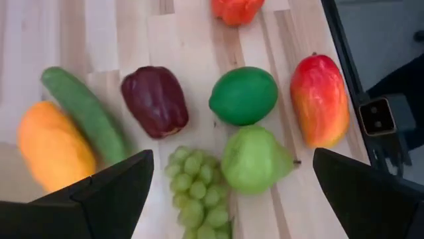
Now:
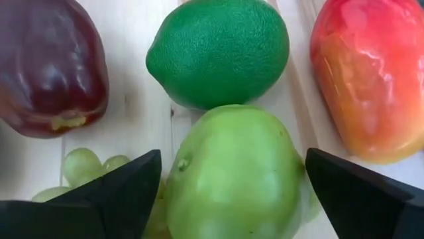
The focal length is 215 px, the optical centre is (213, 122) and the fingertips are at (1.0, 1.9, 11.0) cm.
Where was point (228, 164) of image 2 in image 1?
[252, 154]
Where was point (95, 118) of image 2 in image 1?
[180, 129]
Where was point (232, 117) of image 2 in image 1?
[253, 135]
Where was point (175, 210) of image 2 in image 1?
[230, 172]
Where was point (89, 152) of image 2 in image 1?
[186, 148]
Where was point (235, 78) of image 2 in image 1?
[252, 112]
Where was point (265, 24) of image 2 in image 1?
[266, 88]
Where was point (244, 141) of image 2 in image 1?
[258, 144]
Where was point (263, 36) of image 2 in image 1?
[265, 93]
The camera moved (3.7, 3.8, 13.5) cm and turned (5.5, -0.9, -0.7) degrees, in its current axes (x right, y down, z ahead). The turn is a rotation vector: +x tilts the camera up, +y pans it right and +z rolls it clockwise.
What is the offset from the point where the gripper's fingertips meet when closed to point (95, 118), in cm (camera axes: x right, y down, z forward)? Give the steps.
Match in image 1: (180, 129)
Lens distortion: small
Without the rotation = (180, 129) rotated by (-5.5, 0.9, 0.7) degrees = (183, 149)
Disparity in x = 183 − 95 = 88 px
Pixels from centre = 183 − 213 = -30 px
Depth = (focal length × move right − pixels from centre × move ahead) ÷ disparity = (215 × 3.7 − (-30) × 13.5) ÷ 88 = (795.5 − (-405)) ÷ 88 = 1200.5 ÷ 88 = 13.6 cm
Right of the camera = (x − centre x) × depth ÷ focal length = (95 − 213) × 13.6 ÷ 215 = -7.5 cm
Down from the camera = (y − centre y) × depth ÷ focal length = (118 − 122) × 13.6 ÷ 215 = -0.3 cm
Offset = (right, down, depth) − fingertips = (-7.5, -0.3, 13.6) − (1.0, 1.9, 11.0) = (-8.5, -2.2, 2.6) cm
Between the fingers? no
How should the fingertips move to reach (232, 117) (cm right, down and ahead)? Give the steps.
Match in image 1: (253, 135)
Lens distortion: small
Without the rotation = (253, 135) rotated by (-5.5, 0.9, 0.7) degrees = (257, 156)
Disparity in y = 156 − 117 = 39 px
Pixels from centre = 156 − 122 = 34 px
Depth = (focal length × move down − pixels from centre × move ahead) ÷ disparity = (215 × 3.8 − 34 × 13.5) ÷ 39 = (817 − 459) ÷ 39 = 358 ÷ 39 = 9.2 cm
Right of the camera = (x − centre x) × depth ÷ focal length = (232 − 213) × 9.2 ÷ 215 = 0.8 cm
Down from the camera = (y − centre y) × depth ÷ focal length = (117 − 122) × 9.2 ÷ 215 = -0.2 cm
Offset = (right, down, depth) − fingertips = (0.8, -0.2, 9.2) − (1.0, 1.9, 11.0) = (-0.2, -2.1, -1.8) cm
Between the fingers? no
